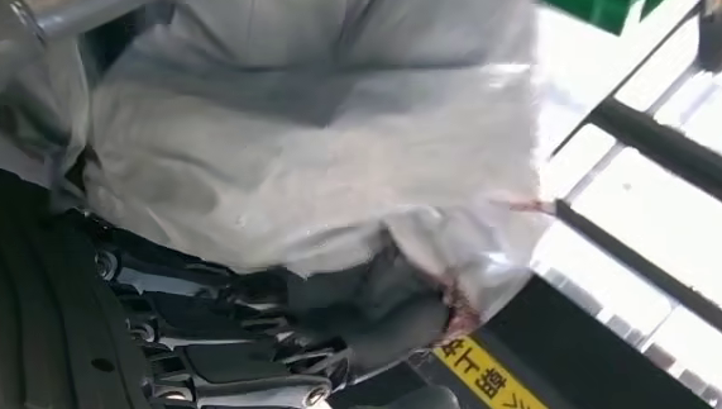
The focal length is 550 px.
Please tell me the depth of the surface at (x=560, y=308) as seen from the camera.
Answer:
327 millimetres
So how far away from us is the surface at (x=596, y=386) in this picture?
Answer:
303 millimetres
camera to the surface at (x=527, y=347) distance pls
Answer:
321 millimetres
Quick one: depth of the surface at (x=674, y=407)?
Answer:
291 millimetres
